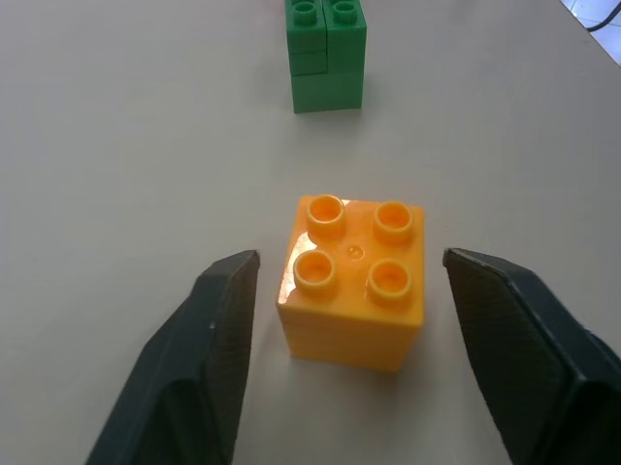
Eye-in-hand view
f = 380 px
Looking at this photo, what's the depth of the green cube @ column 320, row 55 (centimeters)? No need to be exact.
15 centimeters
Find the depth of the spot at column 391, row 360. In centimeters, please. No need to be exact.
10 centimeters
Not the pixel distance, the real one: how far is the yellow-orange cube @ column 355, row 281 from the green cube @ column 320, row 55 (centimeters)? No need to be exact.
10 centimeters
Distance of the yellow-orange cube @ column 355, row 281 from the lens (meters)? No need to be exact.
0.09 meters
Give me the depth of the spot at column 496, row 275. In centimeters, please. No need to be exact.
8 centimeters
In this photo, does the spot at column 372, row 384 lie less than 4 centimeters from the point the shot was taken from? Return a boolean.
False
